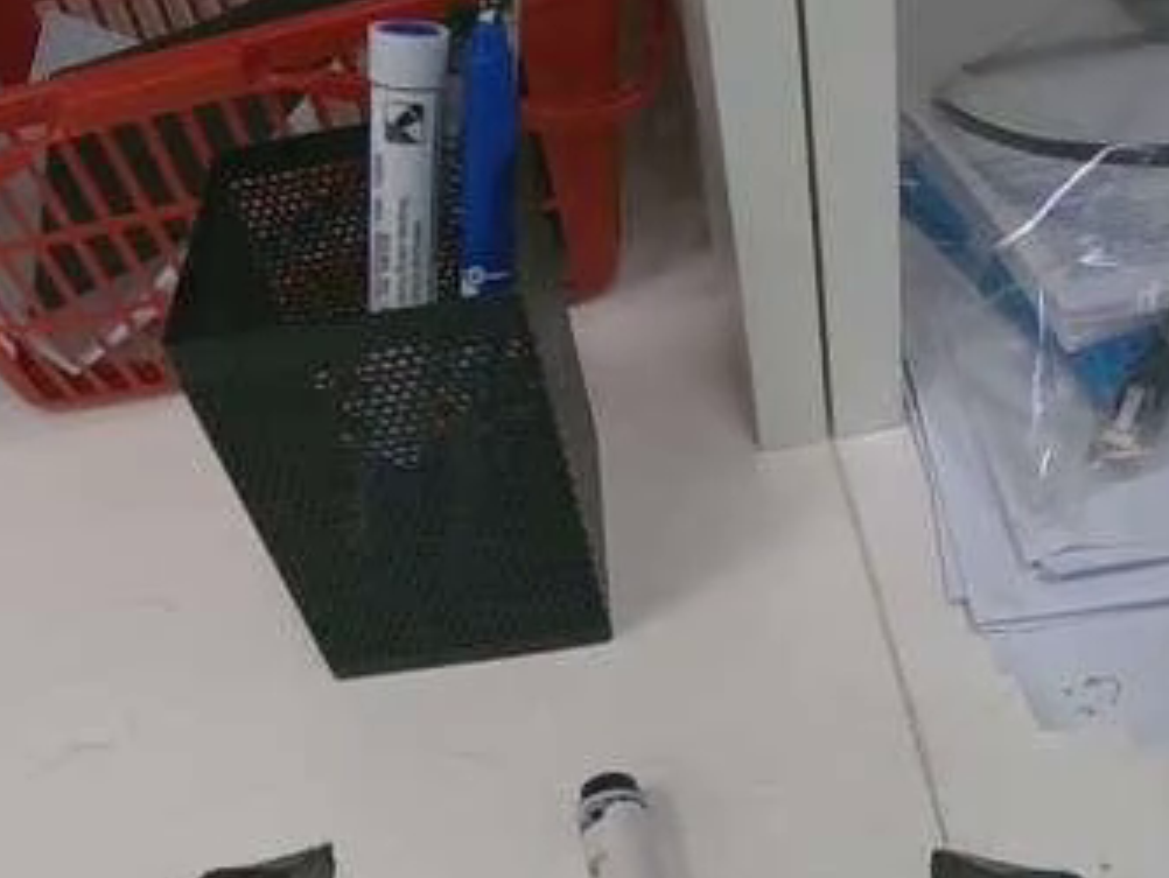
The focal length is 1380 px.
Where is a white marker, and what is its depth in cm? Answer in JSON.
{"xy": [411, 50], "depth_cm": 27.5}
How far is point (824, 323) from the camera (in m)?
0.337
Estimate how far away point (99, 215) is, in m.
0.364
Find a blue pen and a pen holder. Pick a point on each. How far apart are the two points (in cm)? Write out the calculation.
Blue pen: pixel (495, 99), depth ≈ 27.8 cm
Pen holder: pixel (411, 452), depth ≈ 28.6 cm
Gap in the image plane ≈ 7.3 cm
Depth gap = 28.6 - 27.8 = 0.8 cm
Distance = √(gap in the image plane² + depth gap²) = √(7.3² + 0.8²) = 7.3 cm
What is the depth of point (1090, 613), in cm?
31.1
